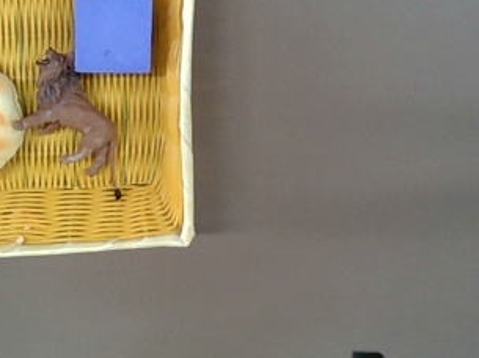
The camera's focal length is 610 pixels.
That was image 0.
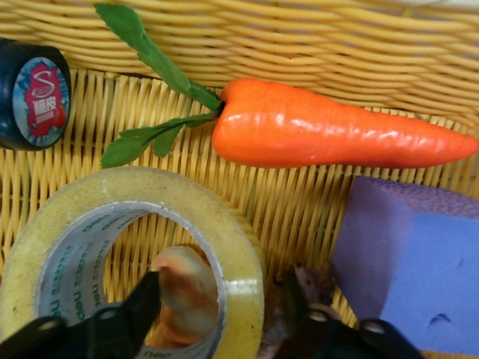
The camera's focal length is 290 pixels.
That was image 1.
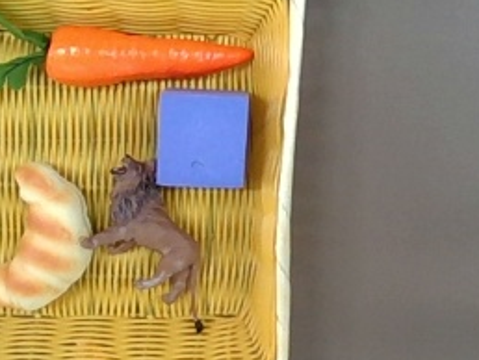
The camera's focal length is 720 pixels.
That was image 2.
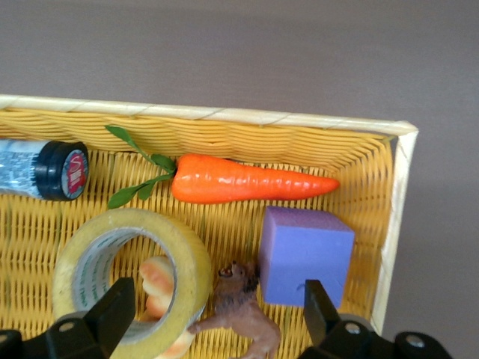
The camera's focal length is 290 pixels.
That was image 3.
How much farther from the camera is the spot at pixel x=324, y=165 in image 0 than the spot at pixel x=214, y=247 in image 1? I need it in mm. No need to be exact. 468
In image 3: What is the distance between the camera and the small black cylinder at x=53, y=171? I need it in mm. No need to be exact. 214
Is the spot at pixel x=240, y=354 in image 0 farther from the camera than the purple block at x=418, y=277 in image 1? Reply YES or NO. YES
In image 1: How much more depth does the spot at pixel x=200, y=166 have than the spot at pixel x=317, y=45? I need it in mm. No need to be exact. 52
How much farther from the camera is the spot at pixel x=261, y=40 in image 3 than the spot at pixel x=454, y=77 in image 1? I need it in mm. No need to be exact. 127
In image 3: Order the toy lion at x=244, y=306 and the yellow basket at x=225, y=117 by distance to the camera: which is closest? yellow basket
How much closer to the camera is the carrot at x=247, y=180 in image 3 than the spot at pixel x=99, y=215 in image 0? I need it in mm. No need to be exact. 300
